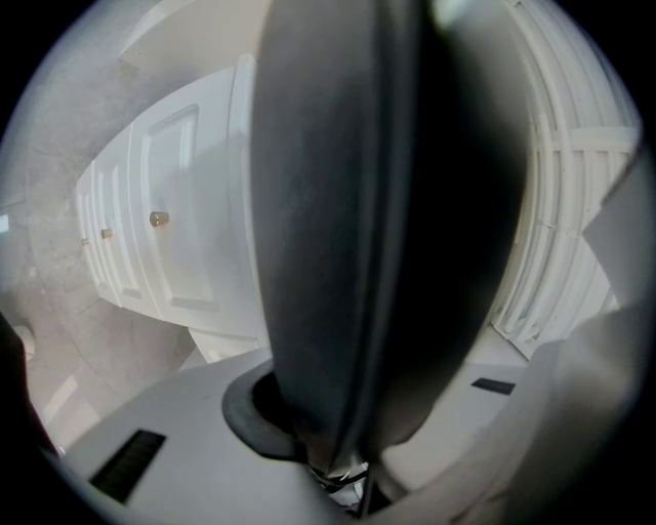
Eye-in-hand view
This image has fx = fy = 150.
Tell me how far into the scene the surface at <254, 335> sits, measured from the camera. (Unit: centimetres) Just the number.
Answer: 21.3
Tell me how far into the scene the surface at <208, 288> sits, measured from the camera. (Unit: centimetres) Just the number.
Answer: 18.8
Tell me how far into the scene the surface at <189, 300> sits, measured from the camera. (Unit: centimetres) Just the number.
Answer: 19.5
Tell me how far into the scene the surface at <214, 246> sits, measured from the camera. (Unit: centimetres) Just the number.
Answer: 17.1
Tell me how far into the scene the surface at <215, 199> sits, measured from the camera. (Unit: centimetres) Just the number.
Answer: 15.4
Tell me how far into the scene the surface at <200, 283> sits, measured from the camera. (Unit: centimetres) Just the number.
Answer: 18.6
